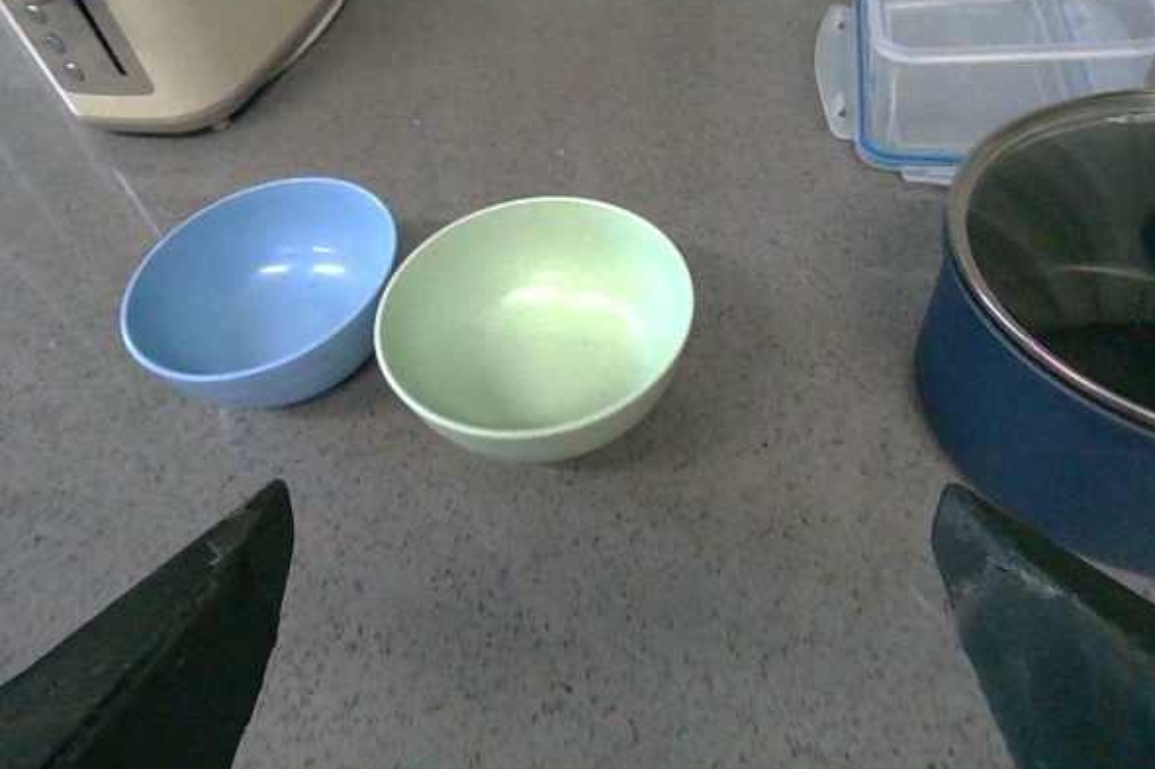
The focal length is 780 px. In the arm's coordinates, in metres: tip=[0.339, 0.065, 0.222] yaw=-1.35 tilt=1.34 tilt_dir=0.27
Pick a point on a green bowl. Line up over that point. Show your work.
Green bowl: pixel (535, 323)
Where the gripper would land: below the picture
Offset right in the picture ≈ -0.040 m
Offset up in the picture ≈ 0.220 m
Picture right, in the arm's axes = (cos(yaw), sin(yaw)) = (cos(-1.35), sin(-1.35)) = (0.219, -0.976)
Picture up, in the arm's axes = (-sin(yaw), cos(yaw)) = (0.976, 0.219)
Move = offset right × picture right + offset up × picture up = -0.040 × (0.219, -0.976) + 0.220 × (0.976, 0.219) = (0.206, 0.087) m
New position = tip + move = (0.339, 0.065) + (0.206, 0.087) = (0.545, 0.152) m
Length of the move = √(0.206² + 0.087²) = 0.224 m
Lined up already (within 0.02 m)? 0.224 ≥ 0.02, so no
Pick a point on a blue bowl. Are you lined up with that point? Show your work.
Blue bowl: pixel (247, 310)
Where the gripper would land: below the picture
Offset right in the picture ≈ -0.193 m
Offset up in the picture ≈ 0.246 m
Picture right, in the arm's axes = (cos(yaw), sin(yaw)) = (cos(-1.35), sin(-1.35)) = (0.219, -0.976)
Picture up, in the arm's axes = (-sin(yaw), cos(yaw)) = (0.976, 0.219)
Move = offset right × picture right + offset up × picture up = -0.193 × (0.219, -0.976) + 0.246 × (0.976, 0.219) = (0.198, 0.242) m
New position = tip + move = (0.339, 0.065) + (0.198, 0.242) = (0.537, 0.307) m
Length of the move = √(0.198² + 0.242²) = 0.313 m
Lined up (within 0.02 m)? 0.313 ≥ 0.02, so no
